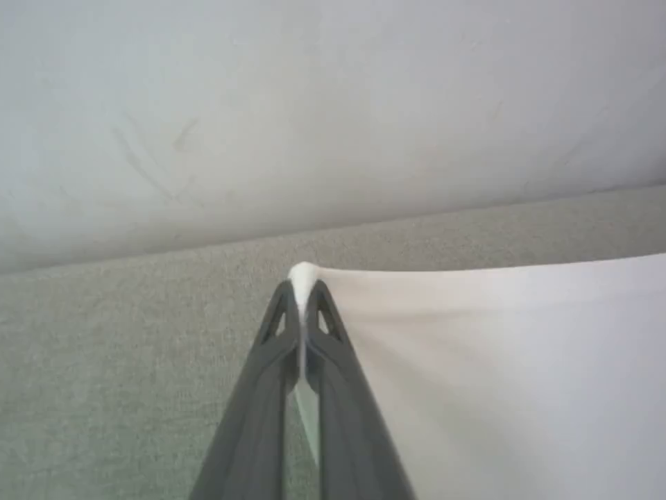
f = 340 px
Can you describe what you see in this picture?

Dark gripper jaws hold the corner of a thin white sheet-like item above a grey-green surface, with a pale upright surface behind it.

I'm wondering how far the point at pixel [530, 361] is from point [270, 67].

about 213 mm

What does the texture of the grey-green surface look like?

Finely speckled, like woven fabric

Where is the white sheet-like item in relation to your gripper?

Its corner is between the tips of your gripper's jaws.

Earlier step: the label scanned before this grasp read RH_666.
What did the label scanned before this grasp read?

RH_666

